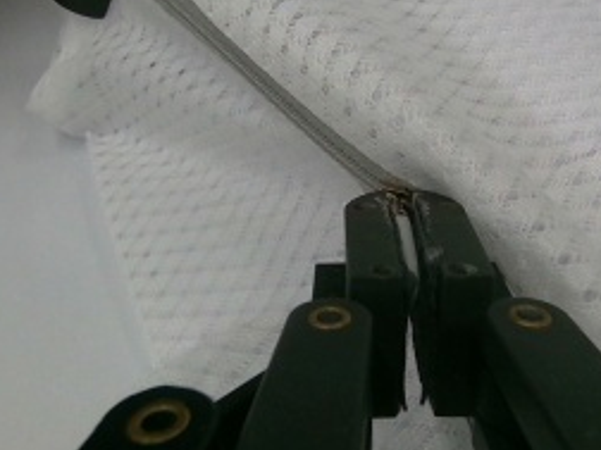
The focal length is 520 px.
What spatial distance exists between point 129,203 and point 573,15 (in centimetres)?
14.5

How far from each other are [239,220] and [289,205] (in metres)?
0.017

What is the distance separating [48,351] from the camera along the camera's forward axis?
0.570 ft

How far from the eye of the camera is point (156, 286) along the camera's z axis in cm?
15.7

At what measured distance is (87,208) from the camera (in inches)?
7.42

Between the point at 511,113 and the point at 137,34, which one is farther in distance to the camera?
the point at 137,34

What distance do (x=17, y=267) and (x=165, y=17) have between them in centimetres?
10.2

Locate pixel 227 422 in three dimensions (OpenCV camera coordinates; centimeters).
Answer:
(-0.8, 2.3, 6.3)

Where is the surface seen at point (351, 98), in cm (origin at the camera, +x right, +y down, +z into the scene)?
(1.1, -2.6, 10.6)

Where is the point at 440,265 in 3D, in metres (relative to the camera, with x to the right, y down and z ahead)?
(0.021, 0.006, 0.075)

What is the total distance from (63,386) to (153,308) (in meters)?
0.040

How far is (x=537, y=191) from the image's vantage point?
0.095 m

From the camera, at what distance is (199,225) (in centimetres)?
15.8

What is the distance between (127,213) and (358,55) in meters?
0.099

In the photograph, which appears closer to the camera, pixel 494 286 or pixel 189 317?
pixel 494 286

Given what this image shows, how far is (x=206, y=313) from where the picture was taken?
14.1cm

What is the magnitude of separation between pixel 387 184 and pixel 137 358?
0.306ft

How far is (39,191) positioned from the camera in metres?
0.203

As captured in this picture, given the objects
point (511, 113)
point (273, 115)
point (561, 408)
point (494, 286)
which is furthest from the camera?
point (273, 115)

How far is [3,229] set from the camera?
0.204 m

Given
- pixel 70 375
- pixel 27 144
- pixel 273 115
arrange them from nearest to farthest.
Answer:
pixel 273 115, pixel 70 375, pixel 27 144

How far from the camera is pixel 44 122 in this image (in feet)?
0.708
